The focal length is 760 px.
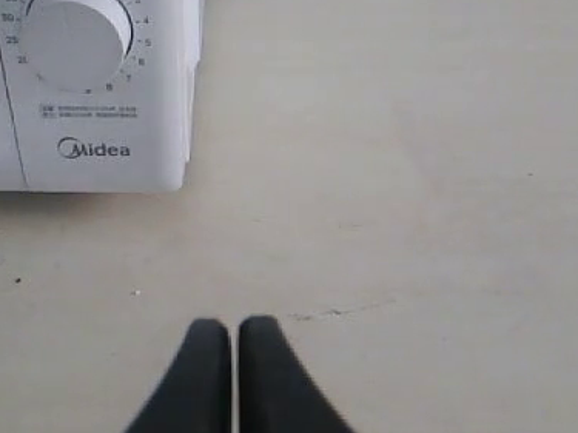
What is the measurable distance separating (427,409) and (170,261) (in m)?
0.140

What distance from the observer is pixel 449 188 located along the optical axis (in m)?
0.436

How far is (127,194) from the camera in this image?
41.6 cm

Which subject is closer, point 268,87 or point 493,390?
point 493,390

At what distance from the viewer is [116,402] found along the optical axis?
1.027 feet

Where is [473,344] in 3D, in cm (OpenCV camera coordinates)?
(8.1, 5.6, 34.8)

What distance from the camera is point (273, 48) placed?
556mm

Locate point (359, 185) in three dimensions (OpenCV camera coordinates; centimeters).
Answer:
(4.0, -1.8, 43.4)

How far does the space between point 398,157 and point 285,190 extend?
7.6 cm

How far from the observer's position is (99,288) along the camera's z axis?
1.185 ft

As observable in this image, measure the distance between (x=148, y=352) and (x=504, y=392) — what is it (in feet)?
0.496

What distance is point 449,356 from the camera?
34.2 cm

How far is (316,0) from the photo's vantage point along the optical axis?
2.055 ft

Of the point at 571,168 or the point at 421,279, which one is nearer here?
the point at 421,279

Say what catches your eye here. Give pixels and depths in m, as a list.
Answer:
- knobs (79, 34): 0.313 m

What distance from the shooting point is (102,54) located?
32.0 cm

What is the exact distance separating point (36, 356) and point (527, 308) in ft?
0.737

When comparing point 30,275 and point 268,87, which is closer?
point 30,275
